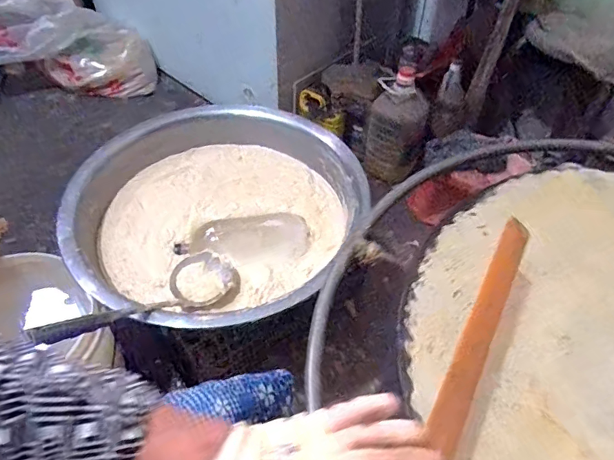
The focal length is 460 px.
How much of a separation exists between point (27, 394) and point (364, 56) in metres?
1.39

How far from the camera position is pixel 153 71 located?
1665 mm

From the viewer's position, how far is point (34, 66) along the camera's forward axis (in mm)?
1577

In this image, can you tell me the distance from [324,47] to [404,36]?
0.924ft

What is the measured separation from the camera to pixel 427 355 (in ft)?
1.58

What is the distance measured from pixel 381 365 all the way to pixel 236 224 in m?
0.45

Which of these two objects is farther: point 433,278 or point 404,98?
point 404,98

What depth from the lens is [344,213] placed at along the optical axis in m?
0.89

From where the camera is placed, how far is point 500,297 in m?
0.43

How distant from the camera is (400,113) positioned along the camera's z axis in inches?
51.86

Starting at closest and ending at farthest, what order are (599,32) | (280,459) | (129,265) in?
(280,459) → (129,265) → (599,32)

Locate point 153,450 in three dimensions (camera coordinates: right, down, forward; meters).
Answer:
(-0.110, 0.158, 0.331)

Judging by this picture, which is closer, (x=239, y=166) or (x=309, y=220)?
(x=309, y=220)

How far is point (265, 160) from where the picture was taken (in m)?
1.00

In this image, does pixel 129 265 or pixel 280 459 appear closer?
pixel 280 459

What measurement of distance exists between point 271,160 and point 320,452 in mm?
744

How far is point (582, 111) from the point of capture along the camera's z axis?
3.932 feet

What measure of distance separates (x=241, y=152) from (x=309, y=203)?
0.692 feet

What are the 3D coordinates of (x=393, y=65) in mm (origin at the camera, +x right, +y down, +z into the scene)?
(284, -545, 1530)

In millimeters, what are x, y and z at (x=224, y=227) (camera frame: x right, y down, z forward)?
(-150, -4, 849)

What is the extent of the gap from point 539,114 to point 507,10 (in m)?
0.29

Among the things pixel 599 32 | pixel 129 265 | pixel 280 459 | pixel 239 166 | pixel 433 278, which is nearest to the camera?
pixel 280 459

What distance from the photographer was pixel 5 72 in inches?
62.54
